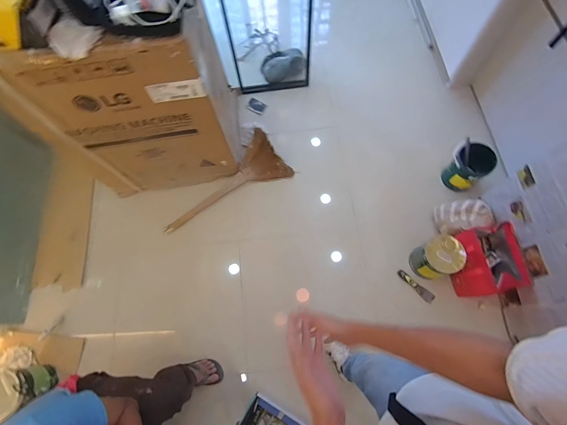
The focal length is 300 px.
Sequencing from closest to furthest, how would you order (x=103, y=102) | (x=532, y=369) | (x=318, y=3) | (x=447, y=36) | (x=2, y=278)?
1. (x=532, y=369)
2. (x=103, y=102)
3. (x=2, y=278)
4. (x=447, y=36)
5. (x=318, y=3)

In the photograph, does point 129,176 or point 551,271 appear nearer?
point 551,271

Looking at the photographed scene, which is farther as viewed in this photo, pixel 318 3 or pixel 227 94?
pixel 318 3

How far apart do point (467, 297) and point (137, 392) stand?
128.7cm

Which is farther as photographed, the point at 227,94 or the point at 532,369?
the point at 227,94

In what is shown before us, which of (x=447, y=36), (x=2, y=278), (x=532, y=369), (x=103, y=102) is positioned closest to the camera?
(x=532, y=369)

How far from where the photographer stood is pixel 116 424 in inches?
30.72

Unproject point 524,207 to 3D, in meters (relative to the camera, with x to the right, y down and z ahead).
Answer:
(0.879, -0.019, 1.113)

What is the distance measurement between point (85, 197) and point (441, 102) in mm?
1935

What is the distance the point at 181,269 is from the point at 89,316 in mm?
438

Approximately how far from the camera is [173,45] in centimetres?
84.8

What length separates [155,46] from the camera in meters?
0.83

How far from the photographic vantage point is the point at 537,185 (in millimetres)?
1048

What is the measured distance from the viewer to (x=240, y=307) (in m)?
1.52

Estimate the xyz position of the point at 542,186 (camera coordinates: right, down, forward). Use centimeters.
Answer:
(87.1, -8.7, 102.2)

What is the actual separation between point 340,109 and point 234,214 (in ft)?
2.77

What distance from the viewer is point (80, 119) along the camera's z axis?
1.04 meters

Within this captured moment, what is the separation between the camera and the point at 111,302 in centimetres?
144.0

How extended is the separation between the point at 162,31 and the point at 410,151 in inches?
50.66

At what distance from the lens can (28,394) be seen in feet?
3.60

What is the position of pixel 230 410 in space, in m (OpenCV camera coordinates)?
(-0.233, 0.865, 1.331)

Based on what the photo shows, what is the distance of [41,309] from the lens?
1384 millimetres

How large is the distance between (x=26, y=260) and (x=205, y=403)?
1.06 metres
